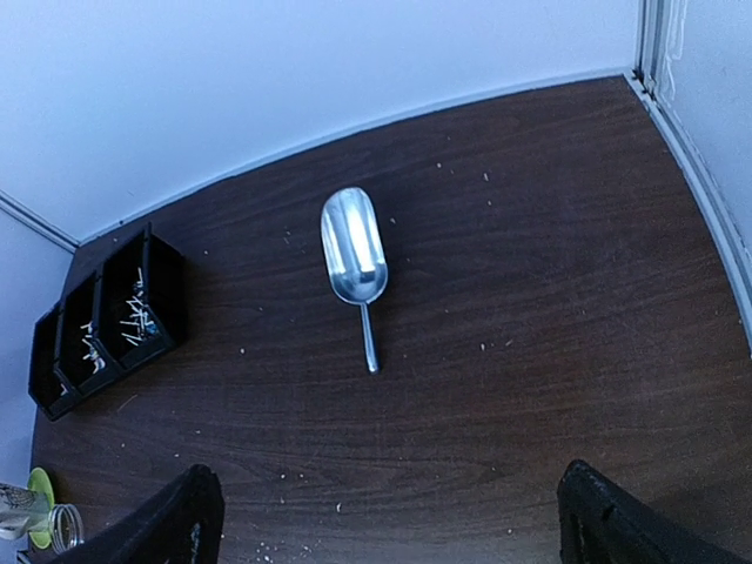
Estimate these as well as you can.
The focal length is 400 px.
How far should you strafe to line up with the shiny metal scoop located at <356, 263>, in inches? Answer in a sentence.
The off-center distance of the shiny metal scoop located at <356, 263> from the gripper centerline is 1.0 in to the left.
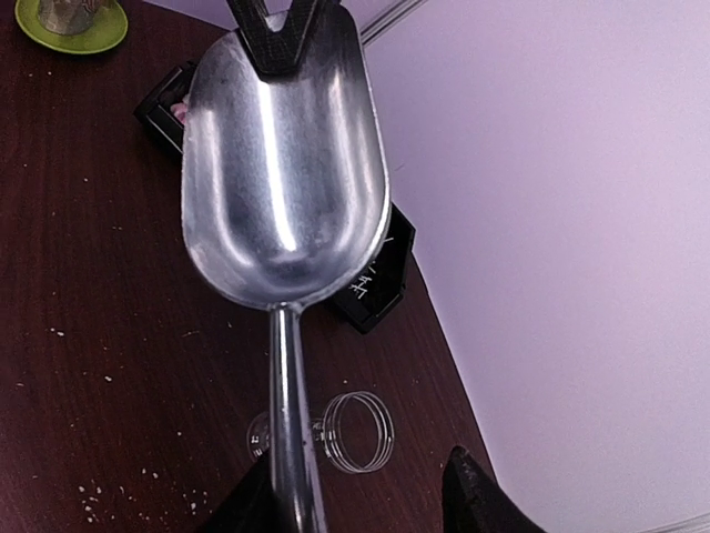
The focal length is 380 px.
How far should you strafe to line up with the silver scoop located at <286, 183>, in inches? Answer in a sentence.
The off-center distance of the silver scoop located at <286, 183> from the gripper centerline is 1.0 in to the left.
